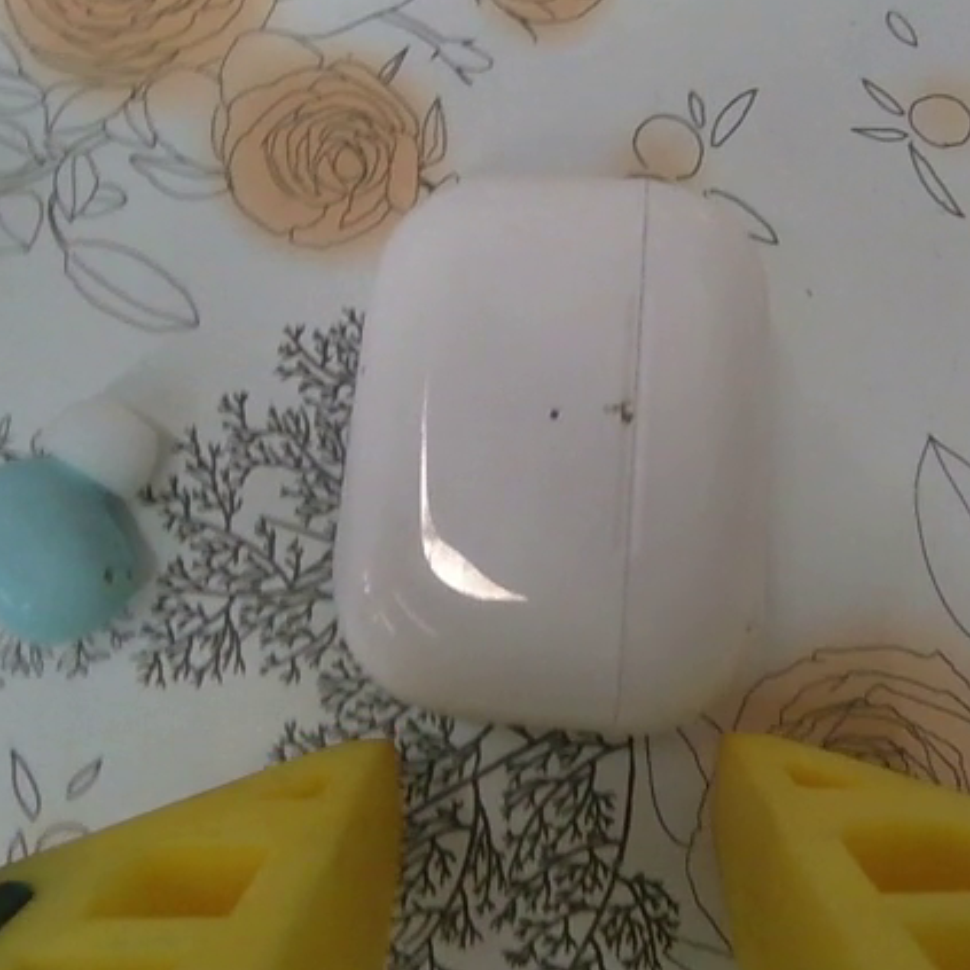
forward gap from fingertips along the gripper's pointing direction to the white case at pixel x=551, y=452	1.1cm.
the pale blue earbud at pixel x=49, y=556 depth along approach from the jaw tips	1.1cm.
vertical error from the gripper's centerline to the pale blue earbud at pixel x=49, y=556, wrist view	2.1cm up.
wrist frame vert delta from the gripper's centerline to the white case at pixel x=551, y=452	3.3cm up.
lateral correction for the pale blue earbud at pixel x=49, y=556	Left.
